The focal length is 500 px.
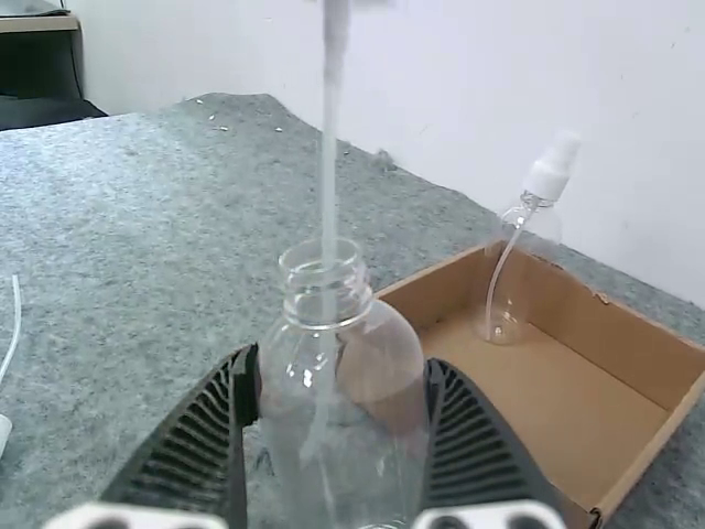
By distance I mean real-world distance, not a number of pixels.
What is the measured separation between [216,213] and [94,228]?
8.6cm

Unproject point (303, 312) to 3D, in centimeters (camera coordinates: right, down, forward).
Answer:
(-1.3, 1.1, 11.1)

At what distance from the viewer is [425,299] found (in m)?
0.321

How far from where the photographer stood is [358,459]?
117 mm

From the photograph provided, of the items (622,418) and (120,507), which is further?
(622,418)

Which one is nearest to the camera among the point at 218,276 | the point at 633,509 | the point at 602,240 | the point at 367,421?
the point at 367,421

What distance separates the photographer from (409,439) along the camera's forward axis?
0.118 m

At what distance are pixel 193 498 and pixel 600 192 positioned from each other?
1.579ft

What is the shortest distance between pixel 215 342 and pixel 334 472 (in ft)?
0.626

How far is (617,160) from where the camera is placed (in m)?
0.456

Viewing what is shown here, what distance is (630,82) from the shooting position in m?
0.425

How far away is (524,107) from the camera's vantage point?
496 millimetres

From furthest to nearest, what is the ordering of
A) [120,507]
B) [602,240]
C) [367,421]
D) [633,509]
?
[602,240] > [633,509] > [367,421] > [120,507]

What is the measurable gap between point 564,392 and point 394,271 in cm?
15.9

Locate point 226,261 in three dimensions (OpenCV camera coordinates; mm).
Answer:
(-95, -2, 346)

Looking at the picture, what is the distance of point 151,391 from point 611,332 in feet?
0.904

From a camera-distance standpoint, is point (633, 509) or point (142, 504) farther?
point (633, 509)

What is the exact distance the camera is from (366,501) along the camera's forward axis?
12.0 cm

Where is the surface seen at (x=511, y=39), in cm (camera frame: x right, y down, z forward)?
(14.3, -21.7, 47.9)

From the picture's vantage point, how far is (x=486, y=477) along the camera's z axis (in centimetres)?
8.6

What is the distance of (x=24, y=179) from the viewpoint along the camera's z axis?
40.0 centimetres

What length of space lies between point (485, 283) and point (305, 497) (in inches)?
9.60

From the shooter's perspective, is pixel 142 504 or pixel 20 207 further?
pixel 20 207
